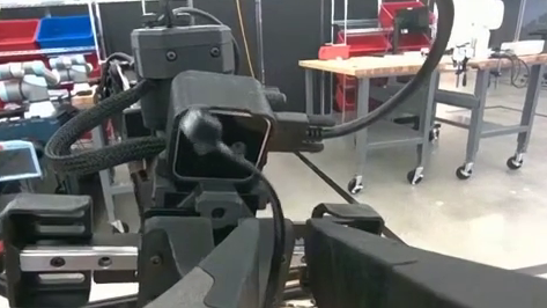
1. Going by depth from the camera, is pixel <26, 8> the nearer one relative to pixel <534, 65>? Write 1 for yes and 0 for no.
0
2. Distance of pixel <10, 154> from the lens?
Estimated at 208 cm.
3. Can you tell me whether pixel <65, 59> or pixel <118, 225> is closer to the camera?
Pixel <118, 225>, by the look of it.
4. Could you estimate how far pixel <59, 210> is from the camera?
16 cm from the camera.
5. Given 800 cm, is pixel <466, 161> nearer the camera than that? Write 1 for yes and 0 for no.
1
